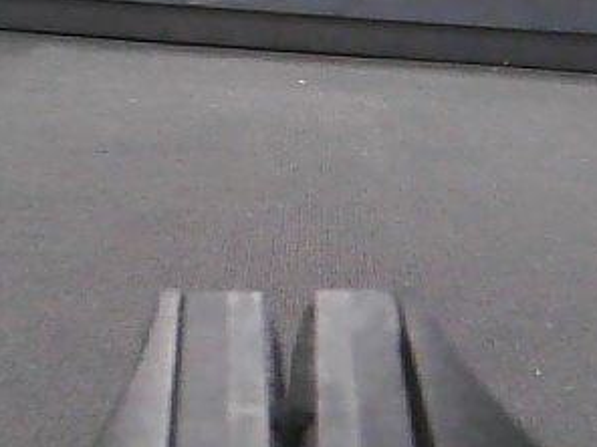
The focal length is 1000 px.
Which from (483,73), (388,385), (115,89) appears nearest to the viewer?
(388,385)

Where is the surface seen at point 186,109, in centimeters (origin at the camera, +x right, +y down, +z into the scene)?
(-9.1, -9.2, 80.3)

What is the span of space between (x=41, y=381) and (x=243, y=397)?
1.179 feet

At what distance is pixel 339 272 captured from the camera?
0.549 metres

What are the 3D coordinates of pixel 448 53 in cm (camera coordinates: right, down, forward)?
(15.2, -17.1, 99.8)

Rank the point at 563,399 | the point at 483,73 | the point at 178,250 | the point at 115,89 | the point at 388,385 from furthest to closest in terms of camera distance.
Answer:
the point at 483,73 > the point at 115,89 > the point at 178,250 > the point at 563,399 > the point at 388,385

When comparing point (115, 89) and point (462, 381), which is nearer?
point (462, 381)

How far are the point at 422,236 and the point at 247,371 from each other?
0.507 metres

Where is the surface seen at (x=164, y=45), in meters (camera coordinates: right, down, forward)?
(-0.136, -0.180, 1.000)

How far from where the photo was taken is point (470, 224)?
0.619m

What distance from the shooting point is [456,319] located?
50.8cm

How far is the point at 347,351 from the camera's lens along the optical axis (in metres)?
0.103

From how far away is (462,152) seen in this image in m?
0.745

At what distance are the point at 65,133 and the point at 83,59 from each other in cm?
21.8

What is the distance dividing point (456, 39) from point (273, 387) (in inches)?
36.66

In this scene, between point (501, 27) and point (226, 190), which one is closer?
point (226, 190)

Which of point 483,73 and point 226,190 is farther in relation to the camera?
point 483,73

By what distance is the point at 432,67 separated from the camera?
97.8cm

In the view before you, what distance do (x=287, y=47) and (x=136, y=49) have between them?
0.153 meters

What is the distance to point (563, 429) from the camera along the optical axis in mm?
426

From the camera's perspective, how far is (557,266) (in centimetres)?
57.1

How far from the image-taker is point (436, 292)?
532 millimetres

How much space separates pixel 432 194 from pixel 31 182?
0.260 metres
